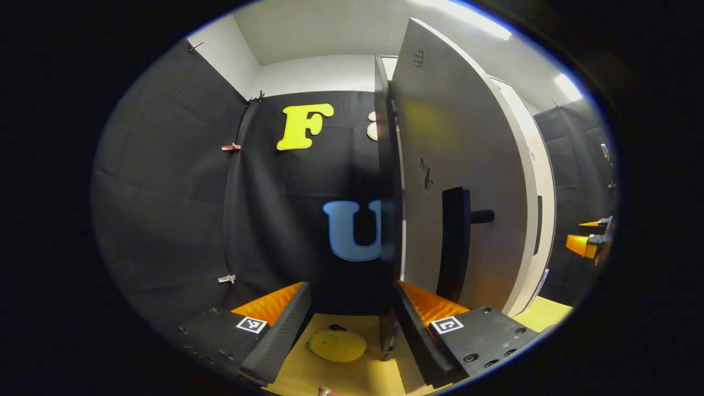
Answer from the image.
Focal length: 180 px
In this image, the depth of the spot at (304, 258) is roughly 79 centimetres.
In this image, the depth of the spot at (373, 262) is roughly 84 centimetres.
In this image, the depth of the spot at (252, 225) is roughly 75 centimetres.
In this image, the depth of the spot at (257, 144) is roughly 78 centimetres.
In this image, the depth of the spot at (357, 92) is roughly 88 centimetres.
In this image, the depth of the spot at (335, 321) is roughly 78 centimetres.
